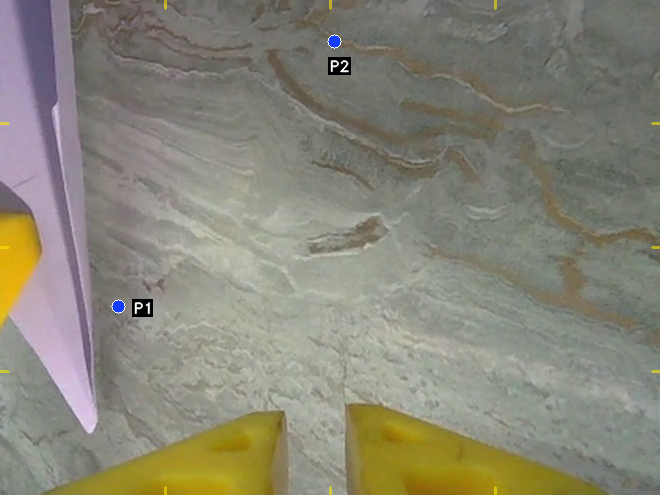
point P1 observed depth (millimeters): 217
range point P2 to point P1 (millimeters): 129
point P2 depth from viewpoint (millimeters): 138
